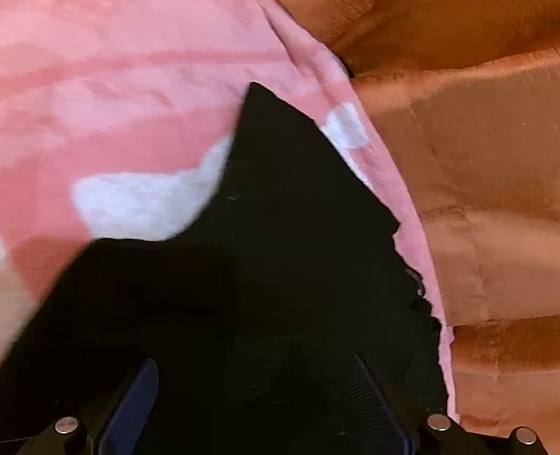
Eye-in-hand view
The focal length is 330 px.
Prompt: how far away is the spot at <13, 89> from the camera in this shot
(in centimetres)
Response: Around 10.1 cm

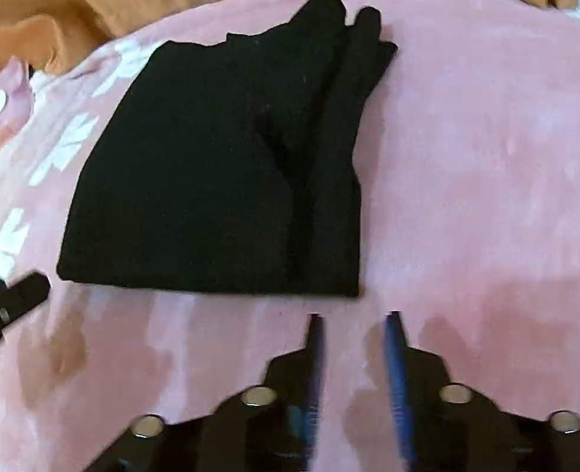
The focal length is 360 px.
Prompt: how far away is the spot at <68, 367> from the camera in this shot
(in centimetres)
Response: Around 16.3 cm

